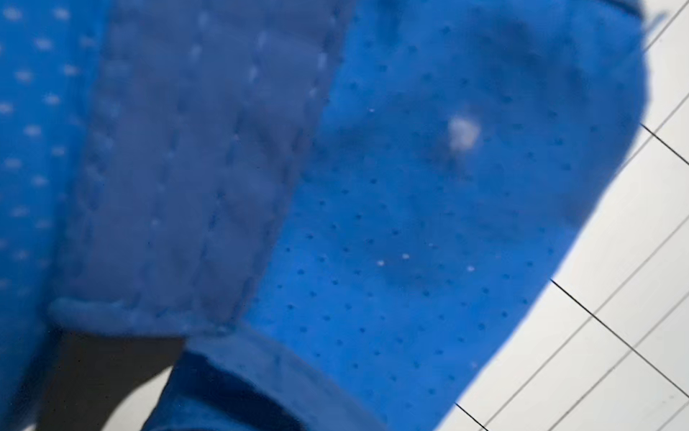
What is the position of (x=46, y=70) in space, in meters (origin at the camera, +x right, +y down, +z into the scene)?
(-0.034, -0.015, 0.050)

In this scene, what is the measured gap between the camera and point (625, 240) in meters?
0.553

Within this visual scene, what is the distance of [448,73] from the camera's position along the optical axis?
7.6 centimetres

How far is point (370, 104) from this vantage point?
74 millimetres

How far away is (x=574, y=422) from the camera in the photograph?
1.892 feet

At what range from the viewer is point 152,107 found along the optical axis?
58mm

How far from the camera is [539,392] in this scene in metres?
0.571

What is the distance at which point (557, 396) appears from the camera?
57.3cm

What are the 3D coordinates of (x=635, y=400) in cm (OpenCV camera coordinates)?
(29.4, 18.0, 57.6)

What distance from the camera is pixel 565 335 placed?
0.564 meters
